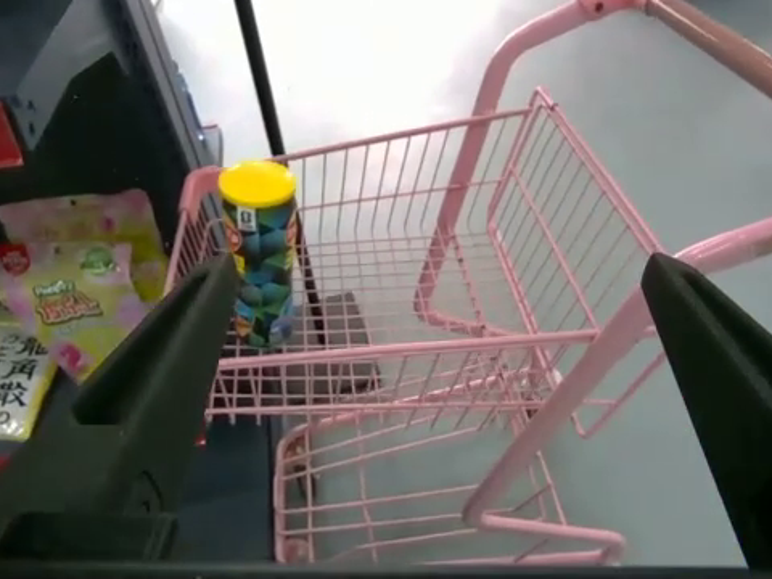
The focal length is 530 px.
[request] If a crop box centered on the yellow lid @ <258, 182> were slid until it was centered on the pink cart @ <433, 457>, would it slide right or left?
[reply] right
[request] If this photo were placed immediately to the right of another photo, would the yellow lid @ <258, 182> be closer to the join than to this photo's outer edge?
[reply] yes
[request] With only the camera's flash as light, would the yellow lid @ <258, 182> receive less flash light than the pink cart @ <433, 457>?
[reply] no
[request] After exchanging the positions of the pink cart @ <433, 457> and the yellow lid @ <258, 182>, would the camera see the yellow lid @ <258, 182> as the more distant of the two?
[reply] yes
